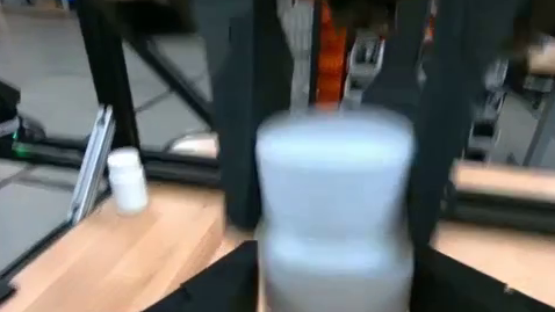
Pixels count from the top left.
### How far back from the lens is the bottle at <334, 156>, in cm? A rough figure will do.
8 centimeters

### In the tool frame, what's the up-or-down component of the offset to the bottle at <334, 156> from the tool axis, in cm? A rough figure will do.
4 centimeters up

